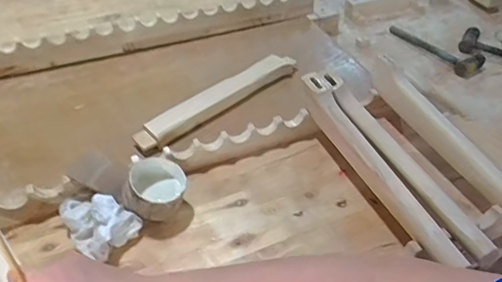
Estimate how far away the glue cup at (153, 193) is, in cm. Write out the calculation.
Edge pixels: (121, 188), (185, 188)
Real size parallel to the image plane ≈ 9.7 cm
Size in the image = 185 − 121 = 64 px
Focal length ≈ 420 px
Depth = focal length × real size ÷ size in the image = 420 × 9.7 ÷ 64 = 63.7 cm
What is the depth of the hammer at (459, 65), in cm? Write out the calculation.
Edge pixels: (389, 31), (484, 62)
Real size parallel to the image plane ≈ 31.5 cm
Size in the image = √((484 − 389)² + (62 − 31)²) = 100 px
Depth = focal length × real size ÷ size in the image = 420 × 31.5 ÷ 100 = 132.3 cm
